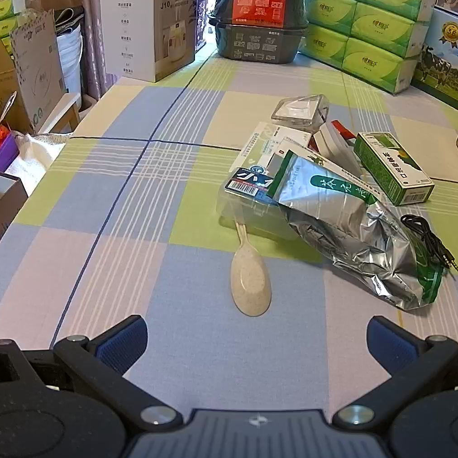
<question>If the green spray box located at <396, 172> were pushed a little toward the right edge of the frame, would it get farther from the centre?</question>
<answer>yes</answer>
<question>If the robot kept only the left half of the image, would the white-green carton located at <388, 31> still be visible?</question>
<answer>no</answer>
